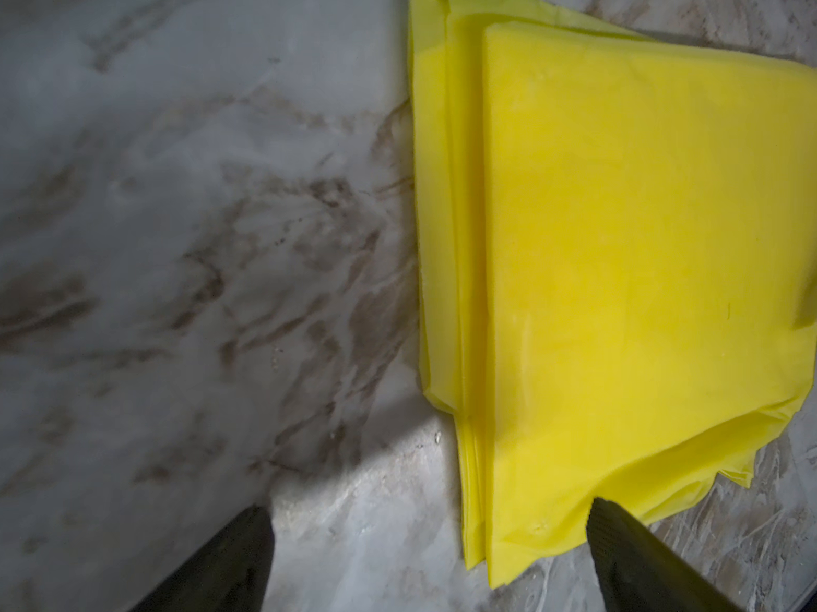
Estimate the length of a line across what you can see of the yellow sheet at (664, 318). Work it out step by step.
Physical size ≈ 17.4 cm
Opposite edges: (662, 518), (668, 45)
Size in pixels = sqrt((668 - 662)^2 + (518 - 45)^2) = 473 px
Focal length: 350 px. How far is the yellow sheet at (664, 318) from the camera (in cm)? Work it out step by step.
Distance from the camera = focal length * physical size / size in pixels = 350 * 17.4 / 473 = 12.9 cm
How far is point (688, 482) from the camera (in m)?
0.16
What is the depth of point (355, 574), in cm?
11.3
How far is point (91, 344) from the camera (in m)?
0.08
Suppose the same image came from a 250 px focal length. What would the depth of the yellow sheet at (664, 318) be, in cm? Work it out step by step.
Distance from the camera = focal length * physical size / size in pixels = 250 * 17.4 / 473 = 9.2 cm
